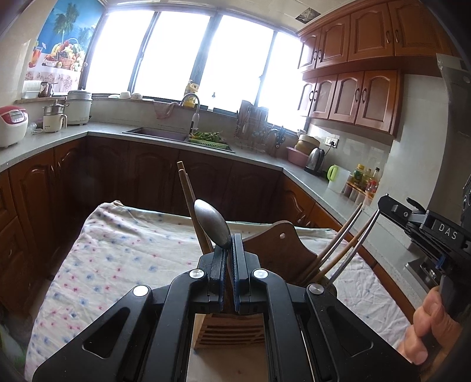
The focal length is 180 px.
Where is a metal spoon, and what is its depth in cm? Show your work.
Location: (212, 222)
Opposite edges: (203, 230), (223, 218)
Size in the image = sqrt((223 - 203)^2 + (230 - 218)^2) = 23 px
Physical size ≈ 1.4 cm
Depth = focal length * physical size / size in the image = 180 * 1.4 / 23 = 11.0 cm
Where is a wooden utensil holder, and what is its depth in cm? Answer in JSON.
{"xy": [230, 329], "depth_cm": 14.7}
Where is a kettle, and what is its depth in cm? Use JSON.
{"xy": [315, 160], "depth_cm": 131.7}
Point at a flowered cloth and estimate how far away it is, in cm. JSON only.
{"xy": [117, 250], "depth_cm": 29.5}
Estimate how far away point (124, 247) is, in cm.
30.7
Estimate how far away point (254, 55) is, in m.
1.505
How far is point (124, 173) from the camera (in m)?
1.108
